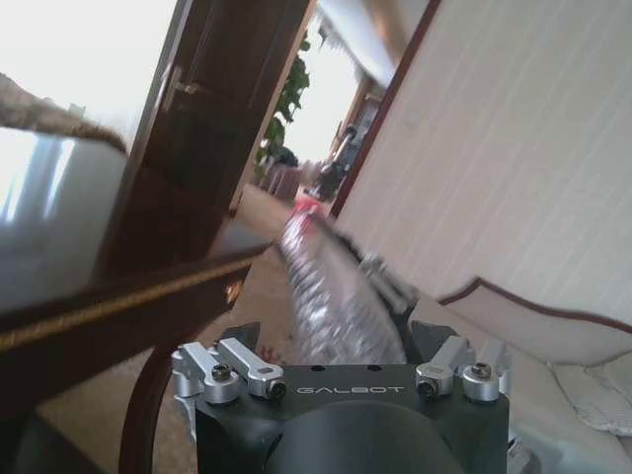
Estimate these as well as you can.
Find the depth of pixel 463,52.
Somewhere near 222 cm.
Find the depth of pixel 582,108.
Somewhere near 203 cm.
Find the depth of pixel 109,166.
Somewhere near 75 cm.
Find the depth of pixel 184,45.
Somewhere near 200 cm.
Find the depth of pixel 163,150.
Somewhere near 222 cm.
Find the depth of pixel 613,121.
Somewhere near 199 cm.
